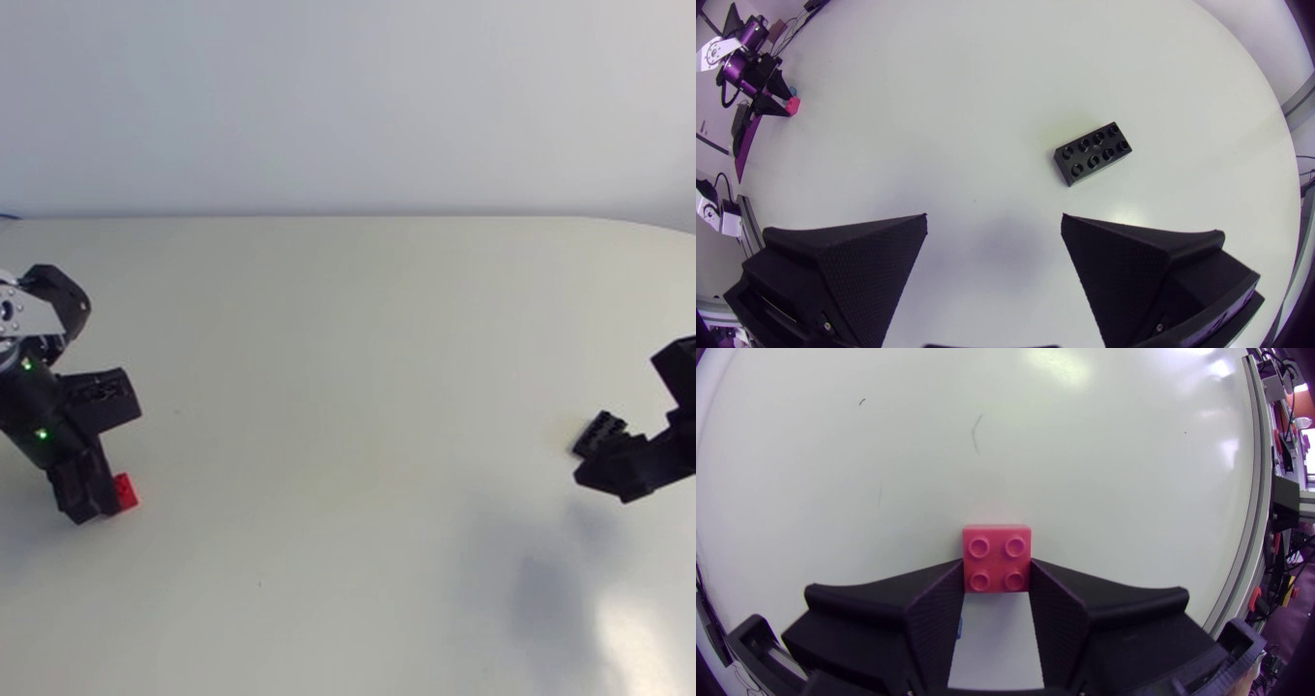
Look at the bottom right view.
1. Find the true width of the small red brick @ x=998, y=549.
3.1 centimeters
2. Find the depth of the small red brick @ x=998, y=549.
9.8 centimeters
